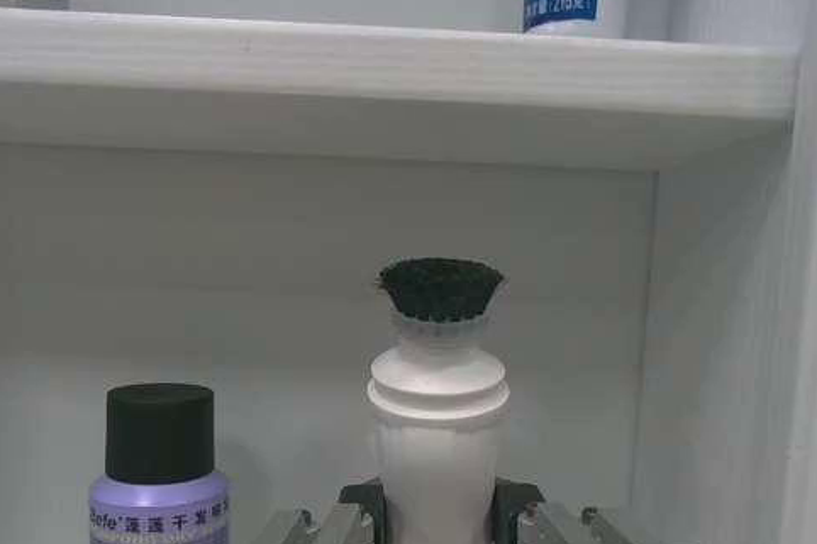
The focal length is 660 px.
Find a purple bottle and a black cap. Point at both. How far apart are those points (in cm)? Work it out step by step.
Purple bottle: at (158, 502), depth ~ 20.4 cm
Black cap: at (161, 421), depth ~ 20.6 cm
Gap in the image plane ~ 2.5 cm
Depth gap = 20.6 - 20.4 = 0.2 cm
Total distance = sqrt(gap in the image plane**2 + depth gap**2) = sqrt(2.5**2 + 0.2**2) = 2.5 cm
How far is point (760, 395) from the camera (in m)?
0.171
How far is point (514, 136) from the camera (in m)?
0.196
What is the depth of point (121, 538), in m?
0.202
